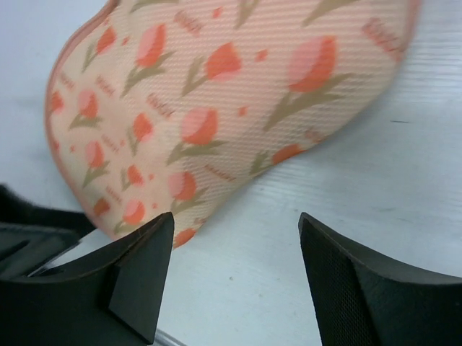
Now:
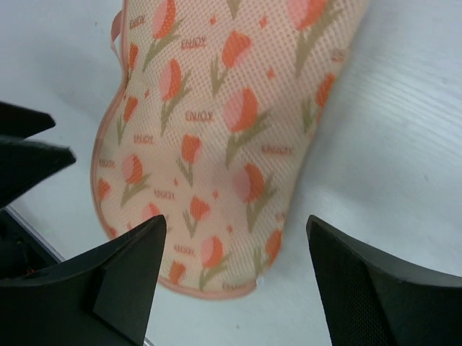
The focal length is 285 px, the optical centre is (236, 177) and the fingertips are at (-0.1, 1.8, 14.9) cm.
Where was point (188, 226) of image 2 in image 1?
[122, 181]
